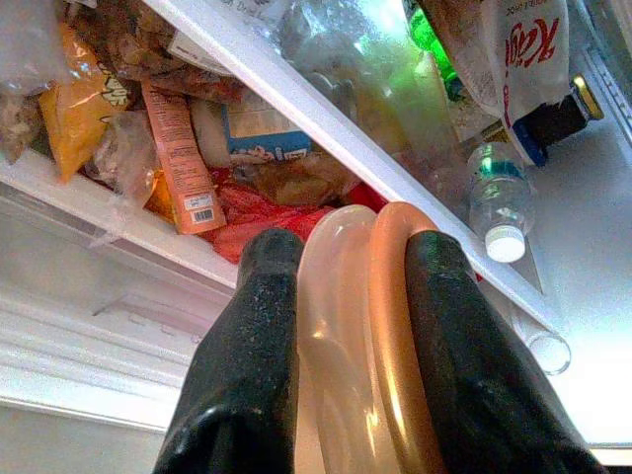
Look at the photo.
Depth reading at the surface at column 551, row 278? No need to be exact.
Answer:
19 inches
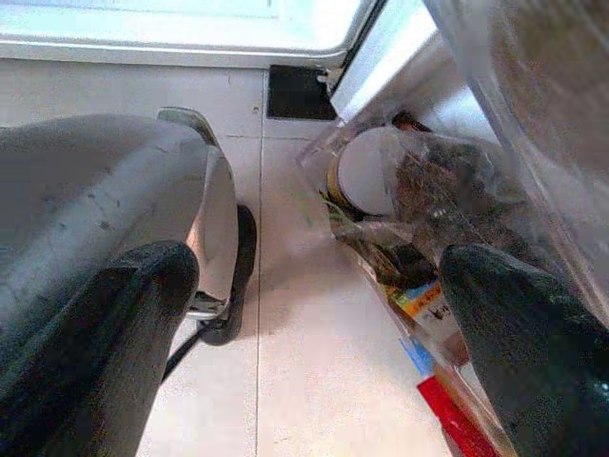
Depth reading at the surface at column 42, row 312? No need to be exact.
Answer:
3 inches
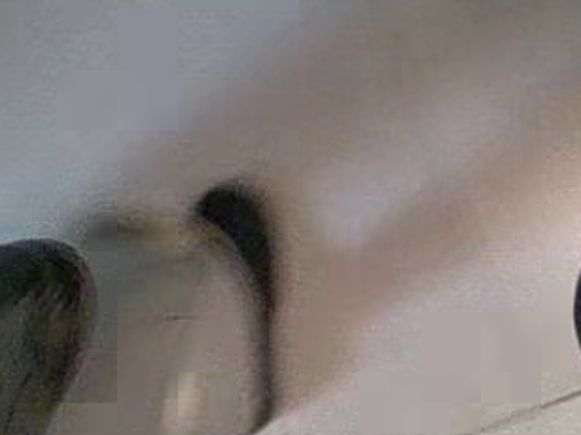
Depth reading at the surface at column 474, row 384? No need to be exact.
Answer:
25 inches
